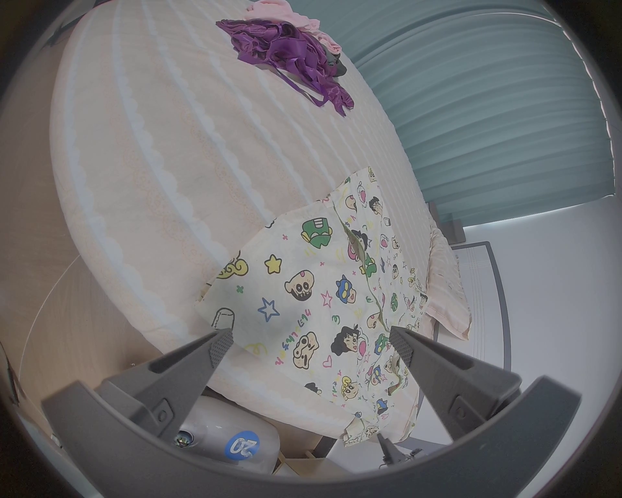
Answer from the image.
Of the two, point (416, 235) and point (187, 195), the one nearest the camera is point (187, 195).
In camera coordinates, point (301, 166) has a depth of 249 millimetres.
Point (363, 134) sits 469 millimetres from the camera.
